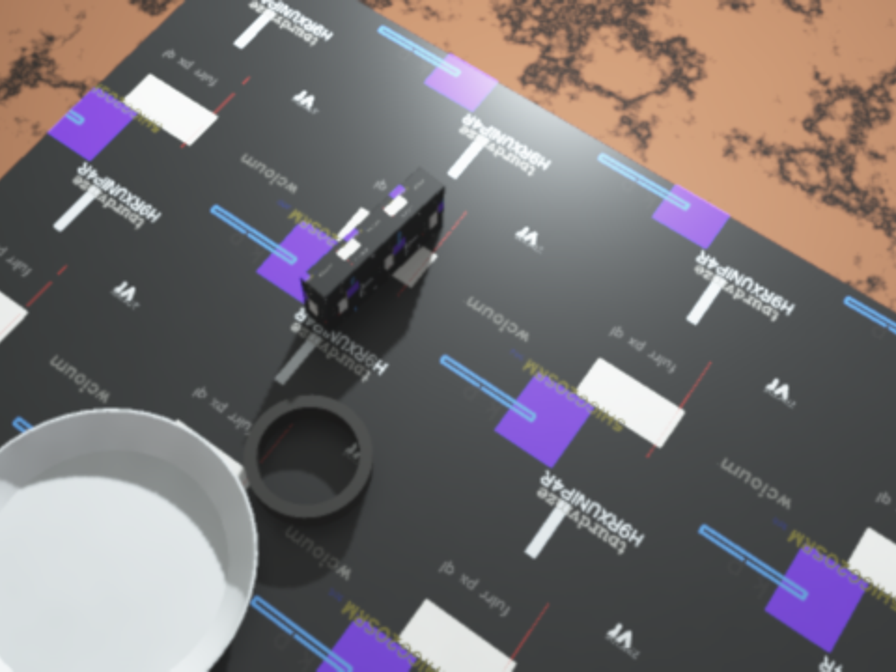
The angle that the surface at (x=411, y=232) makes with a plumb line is 1 degree.
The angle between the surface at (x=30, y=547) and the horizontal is 0 degrees.
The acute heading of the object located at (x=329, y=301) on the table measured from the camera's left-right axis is 48 degrees.
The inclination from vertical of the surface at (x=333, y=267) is 90 degrees.
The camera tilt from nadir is 25 degrees.
